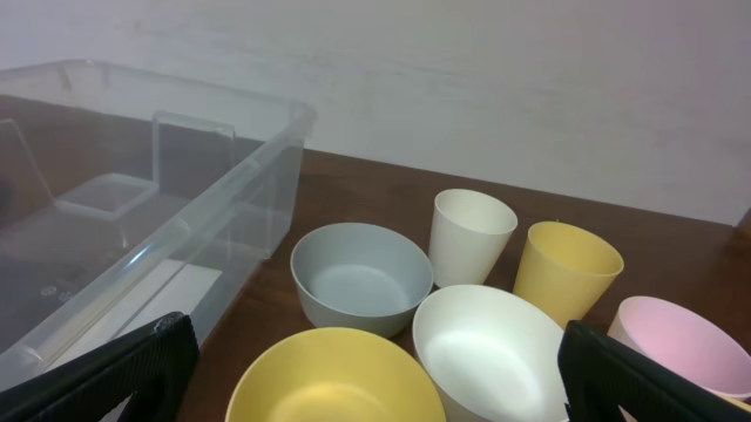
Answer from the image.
**Question:** Suppose a check flags an error unless the yellow cup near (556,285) sits right of the gripper from the camera's view. Would the check pass?
**Answer:** yes

**Question:** If someone looks at this photo as it is, which side, right or left, should they search for the yellow cup?
**Answer:** right

